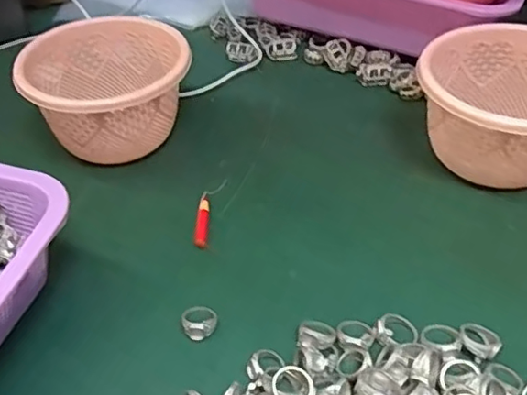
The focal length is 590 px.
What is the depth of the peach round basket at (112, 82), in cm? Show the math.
Edge pixels: (12, 66), (190, 66)
Real size ≈ 16.3 cm
Apparent size = 190 − 12 = 178 px
Distance = focal length × real size ÷ apparent size = 590 × 16.3 ÷ 178 = 54.0 cm
